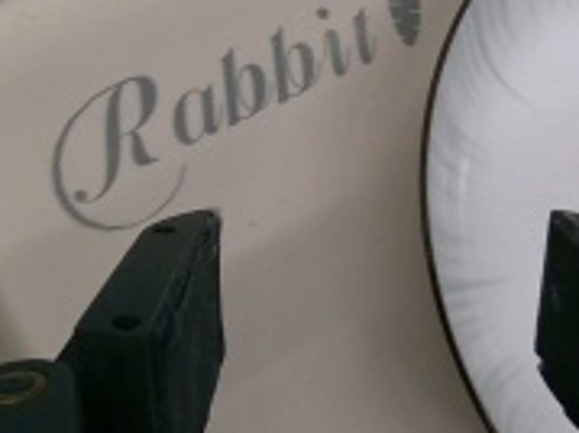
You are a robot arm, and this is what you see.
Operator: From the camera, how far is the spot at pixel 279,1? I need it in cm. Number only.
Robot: 17.5
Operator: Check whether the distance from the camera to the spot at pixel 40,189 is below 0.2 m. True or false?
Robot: True
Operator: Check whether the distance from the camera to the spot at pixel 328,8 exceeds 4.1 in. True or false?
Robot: True
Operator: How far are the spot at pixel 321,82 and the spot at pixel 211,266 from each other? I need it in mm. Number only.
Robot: 82
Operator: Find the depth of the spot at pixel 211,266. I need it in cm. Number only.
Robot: 10.3
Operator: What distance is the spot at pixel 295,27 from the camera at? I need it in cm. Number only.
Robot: 17.5
